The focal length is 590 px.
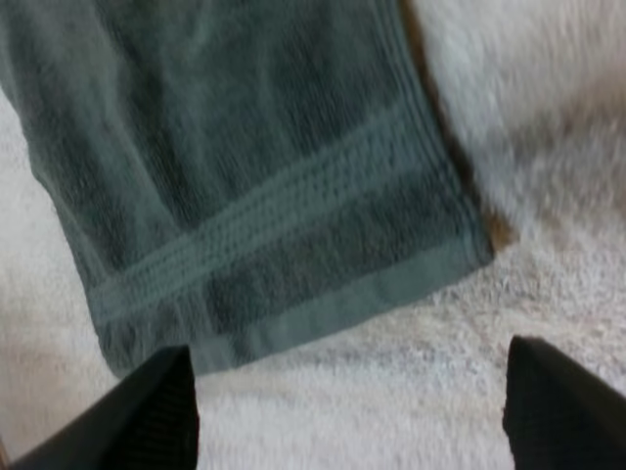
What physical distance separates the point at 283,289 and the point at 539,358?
183 millimetres

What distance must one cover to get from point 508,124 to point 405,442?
136mm

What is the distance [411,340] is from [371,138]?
0.263 feet

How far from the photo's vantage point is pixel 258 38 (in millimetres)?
253

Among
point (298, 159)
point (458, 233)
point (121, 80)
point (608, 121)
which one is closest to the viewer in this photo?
point (608, 121)

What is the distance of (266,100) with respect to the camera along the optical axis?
0.26 metres

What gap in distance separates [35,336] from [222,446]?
227 millimetres

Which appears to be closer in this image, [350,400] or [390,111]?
[390,111]

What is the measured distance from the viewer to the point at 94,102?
35.0 centimetres

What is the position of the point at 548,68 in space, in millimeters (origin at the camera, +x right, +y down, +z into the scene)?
(68, -53, 179)

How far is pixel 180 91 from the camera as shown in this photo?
0.969 feet

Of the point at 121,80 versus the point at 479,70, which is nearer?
the point at 479,70

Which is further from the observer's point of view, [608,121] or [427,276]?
[427,276]

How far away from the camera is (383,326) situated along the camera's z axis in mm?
242

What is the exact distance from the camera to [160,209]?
0.33 meters

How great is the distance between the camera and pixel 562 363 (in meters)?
0.10

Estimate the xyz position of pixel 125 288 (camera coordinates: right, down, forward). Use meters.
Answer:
(-0.121, 0.028, 0.373)

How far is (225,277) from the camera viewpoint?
0.999ft

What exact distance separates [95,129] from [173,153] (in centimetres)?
7.8

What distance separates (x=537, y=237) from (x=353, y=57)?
0.308 ft

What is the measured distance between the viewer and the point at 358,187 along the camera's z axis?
23.5 cm

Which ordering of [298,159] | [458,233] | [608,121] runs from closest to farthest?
[608,121] → [458,233] → [298,159]

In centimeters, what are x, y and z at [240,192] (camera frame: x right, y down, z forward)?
(-3.8, -2.5, 28.2)
